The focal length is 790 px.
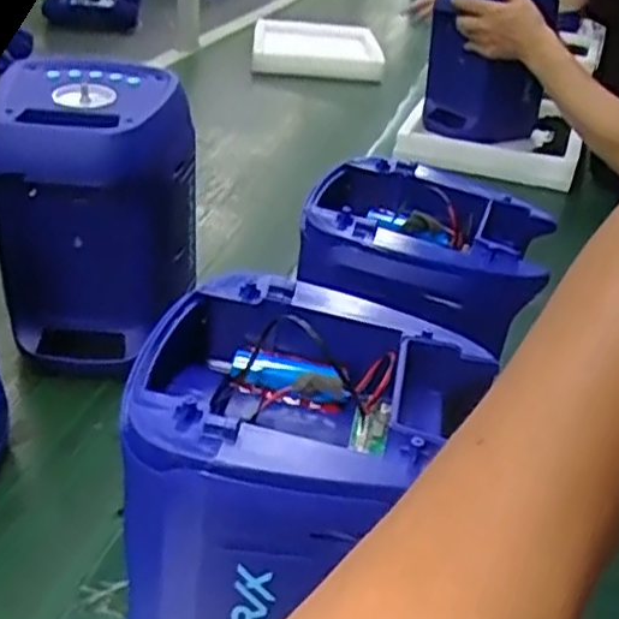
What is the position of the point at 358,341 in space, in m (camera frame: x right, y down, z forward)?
(0.028, 0.018, 0.447)

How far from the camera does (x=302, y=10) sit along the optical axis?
7.922 feet

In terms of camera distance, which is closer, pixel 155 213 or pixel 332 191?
pixel 332 191

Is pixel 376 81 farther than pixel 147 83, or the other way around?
pixel 376 81

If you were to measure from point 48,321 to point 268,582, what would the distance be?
454 millimetres

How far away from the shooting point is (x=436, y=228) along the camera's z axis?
0.621 meters

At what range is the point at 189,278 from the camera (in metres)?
0.787

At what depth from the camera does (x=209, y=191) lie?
1.208 meters

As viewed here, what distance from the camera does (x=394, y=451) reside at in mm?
347

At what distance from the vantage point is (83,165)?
66.3cm

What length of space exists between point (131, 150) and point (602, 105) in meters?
0.814

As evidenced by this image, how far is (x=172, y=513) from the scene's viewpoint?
0.336 meters

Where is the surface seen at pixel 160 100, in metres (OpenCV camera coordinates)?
(-0.126, -0.177, 0.680)

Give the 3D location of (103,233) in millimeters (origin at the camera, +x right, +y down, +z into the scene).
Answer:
(-180, -66, 700)

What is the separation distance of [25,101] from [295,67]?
1.293m

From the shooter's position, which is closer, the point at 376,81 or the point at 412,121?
the point at 412,121

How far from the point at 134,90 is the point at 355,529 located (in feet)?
1.719

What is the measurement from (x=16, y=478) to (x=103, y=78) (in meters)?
0.371

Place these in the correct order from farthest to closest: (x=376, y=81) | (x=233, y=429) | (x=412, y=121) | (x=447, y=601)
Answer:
(x=376, y=81), (x=412, y=121), (x=233, y=429), (x=447, y=601)

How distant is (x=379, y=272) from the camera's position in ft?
1.713

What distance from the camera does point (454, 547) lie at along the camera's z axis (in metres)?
0.150

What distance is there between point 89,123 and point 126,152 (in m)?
0.038

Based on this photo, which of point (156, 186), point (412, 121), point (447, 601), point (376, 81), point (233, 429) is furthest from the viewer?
point (376, 81)
